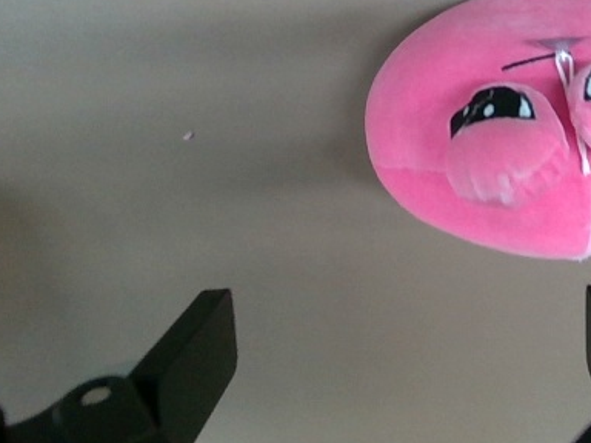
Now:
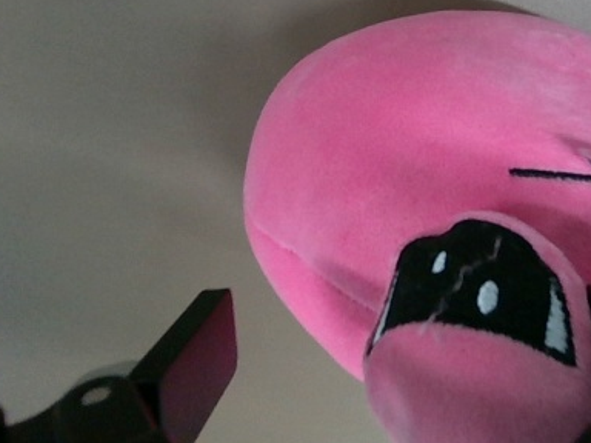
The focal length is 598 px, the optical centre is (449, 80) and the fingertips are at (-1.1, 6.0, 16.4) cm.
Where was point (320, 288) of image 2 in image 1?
[427, 178]
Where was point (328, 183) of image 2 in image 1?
[409, 117]
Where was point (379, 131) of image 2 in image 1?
[426, 78]
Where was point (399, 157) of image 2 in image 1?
[440, 86]
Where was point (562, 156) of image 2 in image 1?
[529, 50]
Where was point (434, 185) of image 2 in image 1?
[463, 91]
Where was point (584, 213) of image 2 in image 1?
[549, 74]
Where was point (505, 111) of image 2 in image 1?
[490, 40]
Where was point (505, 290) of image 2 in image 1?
[497, 105]
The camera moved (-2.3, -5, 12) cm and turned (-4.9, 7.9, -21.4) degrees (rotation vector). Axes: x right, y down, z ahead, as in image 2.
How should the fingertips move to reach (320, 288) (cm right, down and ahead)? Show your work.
Match in image 1: (427, 178)
Lens distortion: small
Corrected for the turn = (427, 178) rotated by (4.9, -7.9, 21.4) degrees = (321, 98)
Parallax in y = 98 - 288 = -190 px
Pixels from centre = 98 - 80 = 18 px
Depth = (focal length * move down - pixels from centre * move ahead) / parallax = (598 * (-5) - 18 * 12) / (-190) = (-2990 - 216) / (-190) = -3206 / (-190) = 16.9 cm
Right of the camera = (x - centre x) * depth / focal length = (320 - 449) * 16.9 / 598 = -3.6 cm
Down from the camera = (y - centre y) * depth / focal length = (288 - 80) * 16.9 / 598 = 5.9 cm
From the fingertips = (right, down, depth) - fingertips = (-3.6, 5.9, 16.9) - (-1.1, 6.0, 16.4) = (-2.5, -0.1, 0.5) cm
Between the fingers? maybe
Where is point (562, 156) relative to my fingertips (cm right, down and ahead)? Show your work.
Match in image 1: (529, 50)
Lens distortion: small
Corrected for the turn = (529, 50) rotated by (4.9, -7.9, 21.4) degrees = (463, 16)
Parallax in y = 16 - 156 = -140 px
Pixels from centre = 16 - 80 = -64 px
Depth = (focal length * move down - pixels from centre * move ahead) / parallax = (598 * (-5) - (-64) * 12) / (-140) = (-2990 - (-768)) / (-140) = -2222 / (-140) = 15.9 cm
Right of the camera = (x - centre x) * depth / focal length = (562 - 449) * 15.9 / 598 = 3.0 cm
Down from the camera = (y - centre y) * depth / focal length = (156 - 80) * 15.9 / 598 = 2.0 cm
From the fingertips = (right, down, depth) - fingertips = (3.0, 2.0, 15.9) - (-1.1, 6.0, 16.4) = (4.1, -4.0, -0.5) cm
Between the fingers? no
